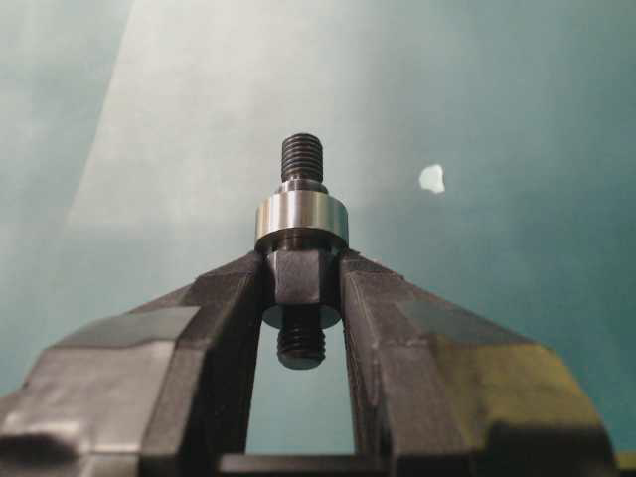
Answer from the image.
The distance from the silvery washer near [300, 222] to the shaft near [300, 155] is 0.02 m.
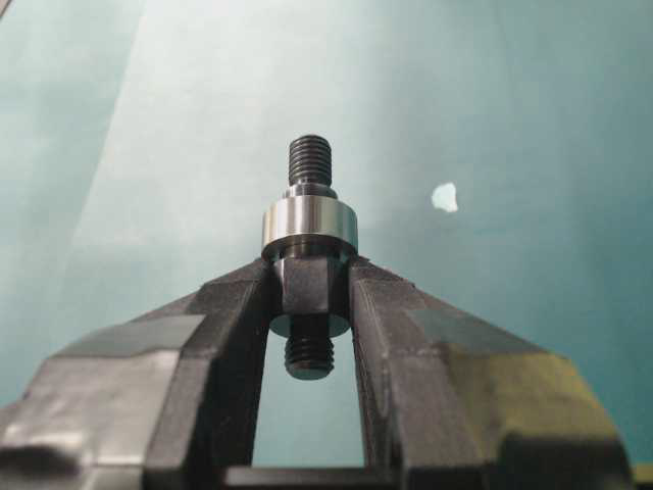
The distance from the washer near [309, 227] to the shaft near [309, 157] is 0.02 m.
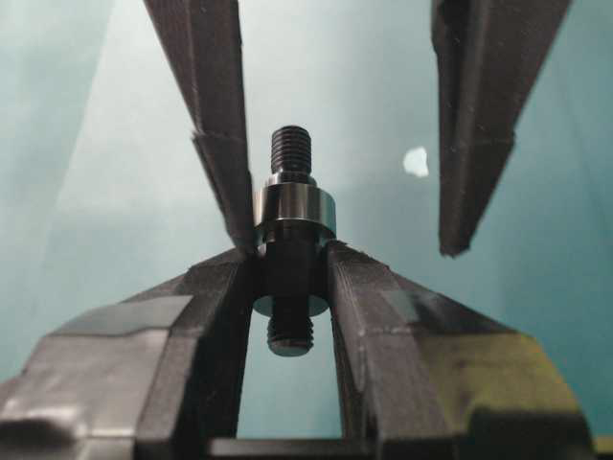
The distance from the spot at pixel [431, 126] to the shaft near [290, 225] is 0.16 m.
